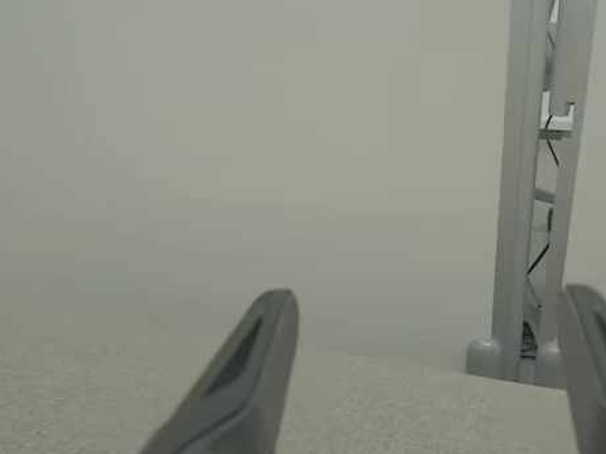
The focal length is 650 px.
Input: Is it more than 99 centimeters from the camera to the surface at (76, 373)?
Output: No
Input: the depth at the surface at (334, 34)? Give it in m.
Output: 0.620 meters
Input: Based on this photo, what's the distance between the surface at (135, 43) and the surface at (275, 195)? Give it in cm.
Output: 20.7 centimeters
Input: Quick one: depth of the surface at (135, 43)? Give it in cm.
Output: 70.0 centimeters
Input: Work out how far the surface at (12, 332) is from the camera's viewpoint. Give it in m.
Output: 0.477 meters
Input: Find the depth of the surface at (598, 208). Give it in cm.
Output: 57.0 centimeters
